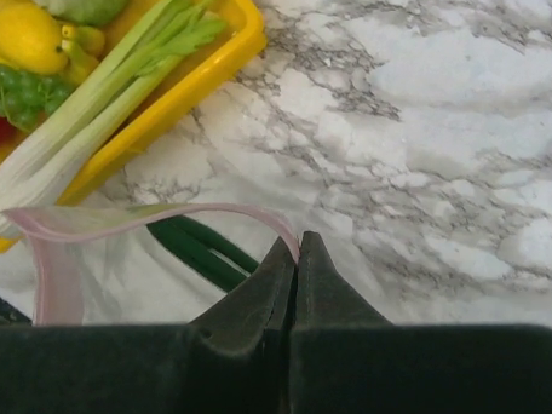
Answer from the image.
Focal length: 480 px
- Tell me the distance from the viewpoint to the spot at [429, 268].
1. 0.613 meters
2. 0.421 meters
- 2.
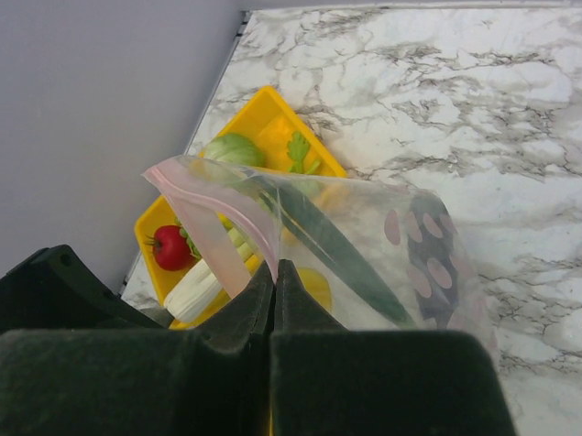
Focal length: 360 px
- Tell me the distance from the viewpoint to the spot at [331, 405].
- 0.030 meters.
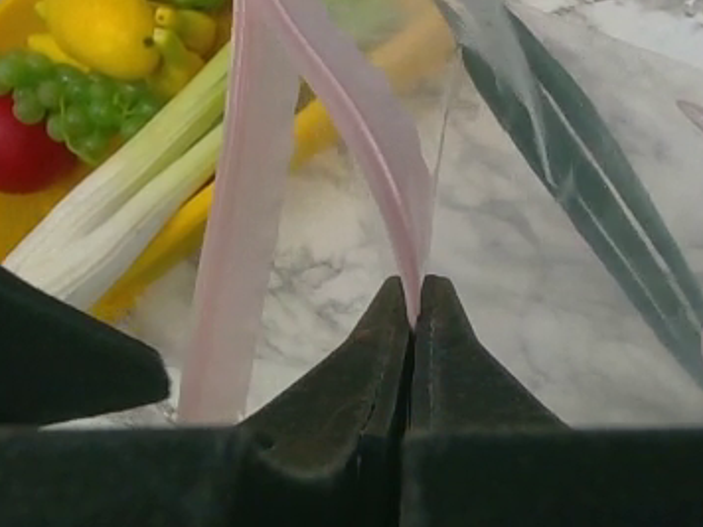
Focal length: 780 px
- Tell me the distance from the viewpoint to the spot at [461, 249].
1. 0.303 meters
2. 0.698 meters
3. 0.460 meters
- 3.
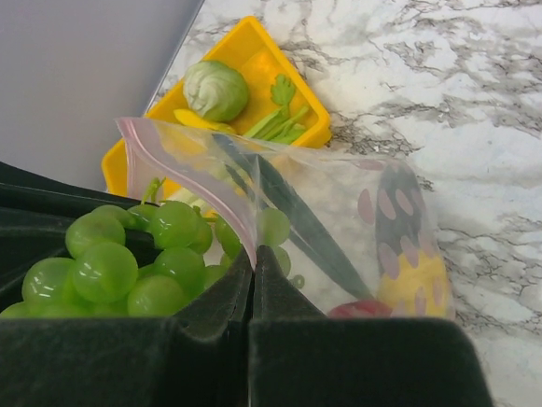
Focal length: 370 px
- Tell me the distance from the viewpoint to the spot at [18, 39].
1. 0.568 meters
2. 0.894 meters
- 1.
